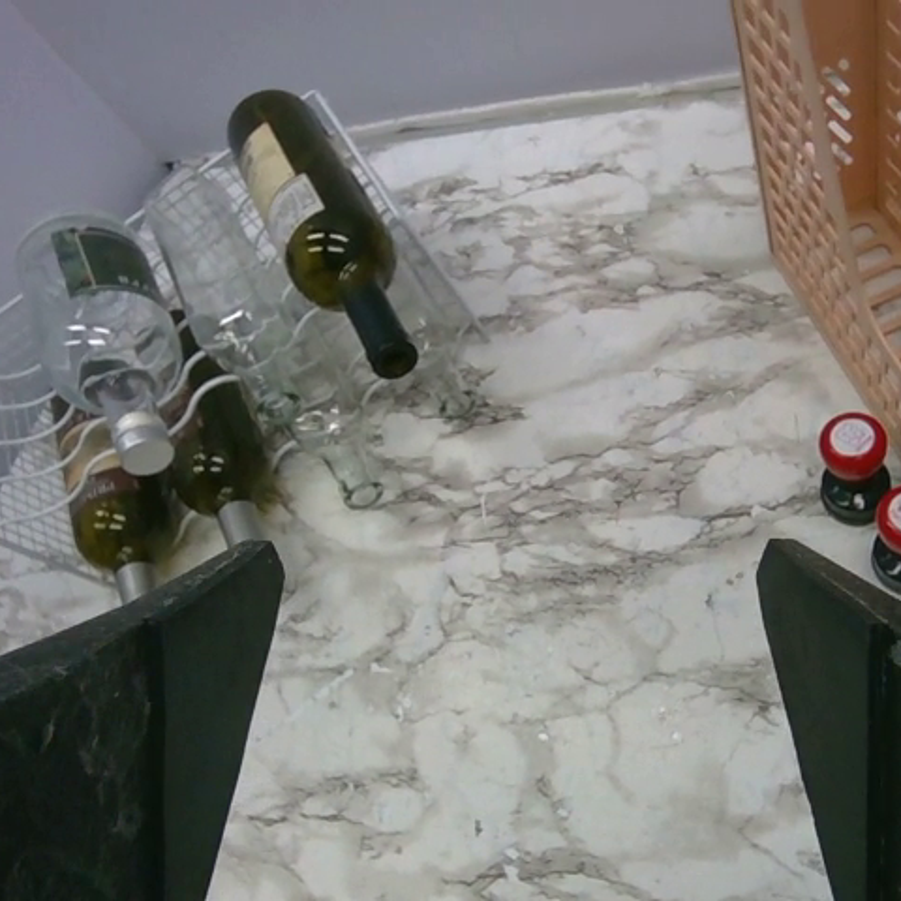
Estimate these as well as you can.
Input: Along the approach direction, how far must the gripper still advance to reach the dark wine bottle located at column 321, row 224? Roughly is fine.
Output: 15 in.
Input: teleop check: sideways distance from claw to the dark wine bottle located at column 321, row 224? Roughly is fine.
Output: 6 in left.
